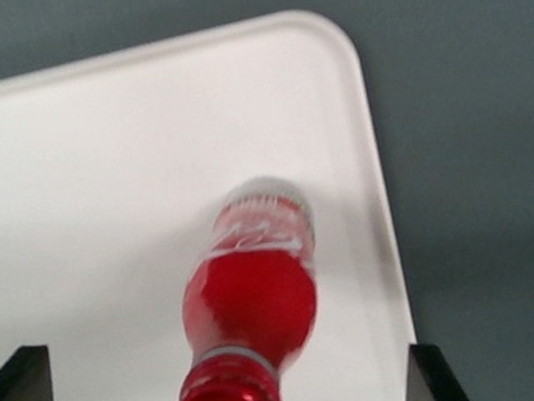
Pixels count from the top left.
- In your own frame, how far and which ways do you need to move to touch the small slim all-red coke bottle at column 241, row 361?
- 0.4 centimeters to the right; 1.1 centimeters down; 1.9 centimeters forward
